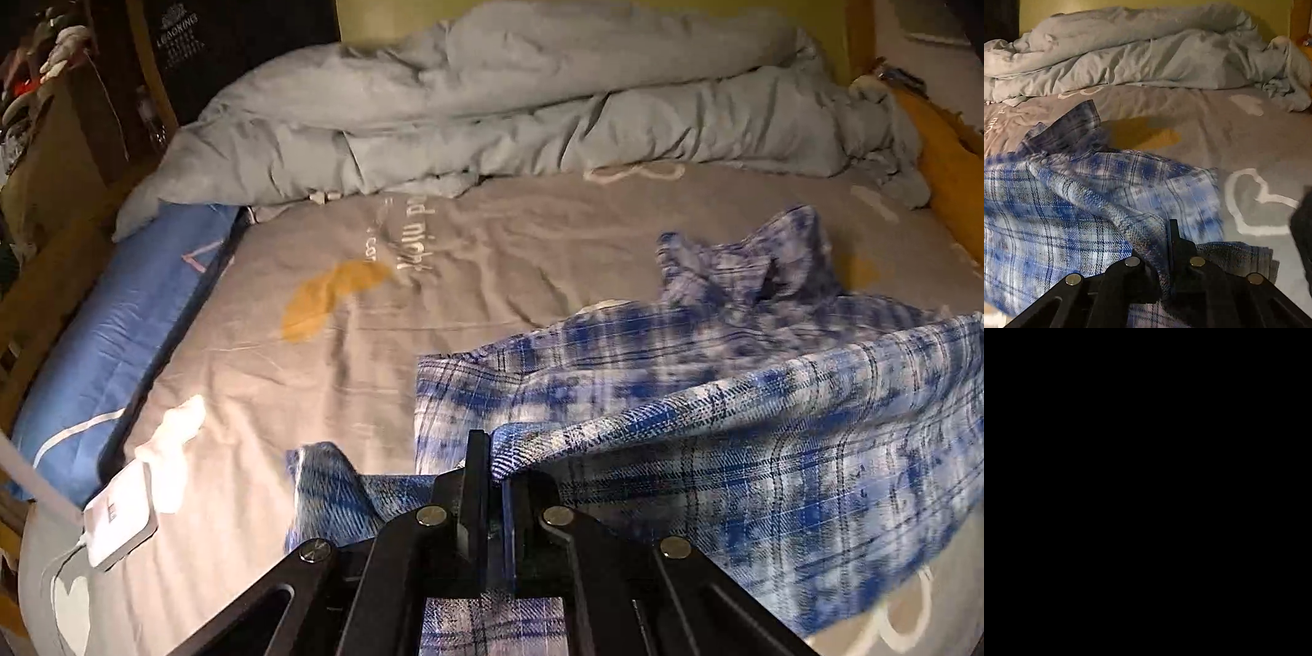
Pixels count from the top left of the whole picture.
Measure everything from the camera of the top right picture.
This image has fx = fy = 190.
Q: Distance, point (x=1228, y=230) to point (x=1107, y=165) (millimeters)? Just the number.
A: 190
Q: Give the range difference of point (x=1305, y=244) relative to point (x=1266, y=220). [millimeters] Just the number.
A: -51
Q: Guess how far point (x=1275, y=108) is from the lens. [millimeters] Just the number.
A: 456
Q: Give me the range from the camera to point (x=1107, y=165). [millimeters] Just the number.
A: 279
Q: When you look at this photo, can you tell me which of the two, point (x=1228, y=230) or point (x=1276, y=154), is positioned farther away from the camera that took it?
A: point (x=1276, y=154)
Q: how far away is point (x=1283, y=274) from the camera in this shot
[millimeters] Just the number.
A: 145
